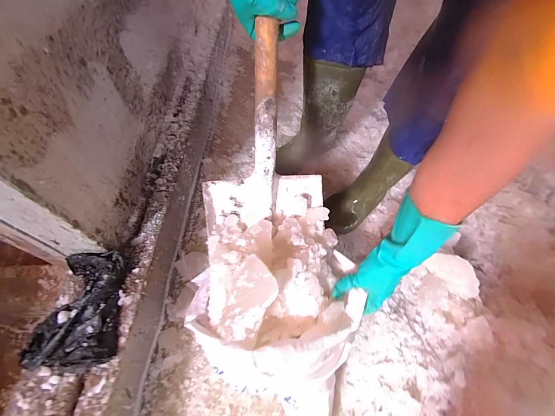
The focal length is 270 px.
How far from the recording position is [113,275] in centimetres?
45.4

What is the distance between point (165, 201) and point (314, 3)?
46.4 cm

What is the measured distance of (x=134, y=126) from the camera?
0.539 meters

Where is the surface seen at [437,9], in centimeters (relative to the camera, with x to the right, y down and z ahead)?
(72.4, -90.2, 120.9)

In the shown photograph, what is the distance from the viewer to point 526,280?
27.30 inches

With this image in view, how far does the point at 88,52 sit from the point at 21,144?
197mm

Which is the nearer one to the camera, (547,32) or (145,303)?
(547,32)

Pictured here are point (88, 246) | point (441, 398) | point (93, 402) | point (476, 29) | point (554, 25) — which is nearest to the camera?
point (554, 25)

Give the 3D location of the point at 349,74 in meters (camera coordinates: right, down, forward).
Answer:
(0.152, -0.282, 0.563)

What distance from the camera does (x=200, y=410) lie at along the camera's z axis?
490 mm

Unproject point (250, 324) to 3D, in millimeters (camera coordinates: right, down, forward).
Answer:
(-39, 170, 388)

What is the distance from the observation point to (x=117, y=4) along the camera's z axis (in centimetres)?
48.4

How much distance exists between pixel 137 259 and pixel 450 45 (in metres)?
0.616

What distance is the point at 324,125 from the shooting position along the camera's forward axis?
2.248ft

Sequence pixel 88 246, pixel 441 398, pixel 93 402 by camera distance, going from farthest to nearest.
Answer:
pixel 441 398 > pixel 88 246 > pixel 93 402

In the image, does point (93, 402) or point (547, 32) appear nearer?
point (547, 32)

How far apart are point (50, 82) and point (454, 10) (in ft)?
1.829

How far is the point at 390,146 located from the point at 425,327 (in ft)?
1.307

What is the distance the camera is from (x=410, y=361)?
524 millimetres

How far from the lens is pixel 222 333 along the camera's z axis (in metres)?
0.389

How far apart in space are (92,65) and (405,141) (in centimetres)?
55.8

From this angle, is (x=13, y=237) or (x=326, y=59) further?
(x=326, y=59)

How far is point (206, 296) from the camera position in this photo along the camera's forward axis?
0.475 m
